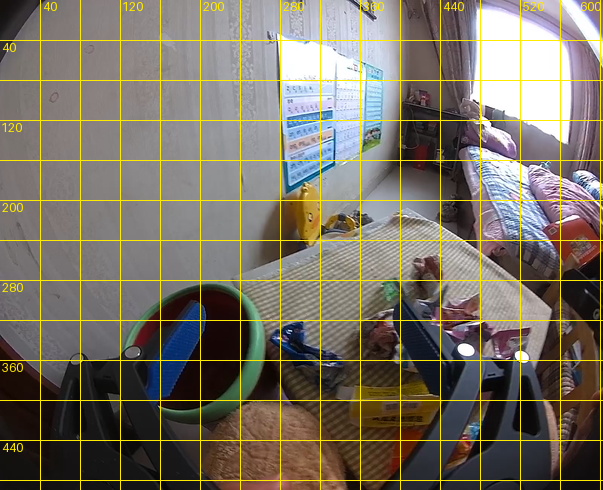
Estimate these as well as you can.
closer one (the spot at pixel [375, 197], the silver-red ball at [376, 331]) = the silver-red ball at [376, 331]
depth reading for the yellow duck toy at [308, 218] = 875 mm
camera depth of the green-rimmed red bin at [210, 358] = 405 mm
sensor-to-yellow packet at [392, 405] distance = 192 mm
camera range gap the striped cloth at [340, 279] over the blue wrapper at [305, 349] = 149 mm
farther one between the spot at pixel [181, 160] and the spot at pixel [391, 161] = the spot at pixel [391, 161]
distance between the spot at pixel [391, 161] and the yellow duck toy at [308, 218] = 1621 mm
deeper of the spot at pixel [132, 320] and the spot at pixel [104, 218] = the spot at pixel [132, 320]
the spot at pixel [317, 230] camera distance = 993 mm
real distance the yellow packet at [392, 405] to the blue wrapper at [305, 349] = 138 mm
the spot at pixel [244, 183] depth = 672 mm
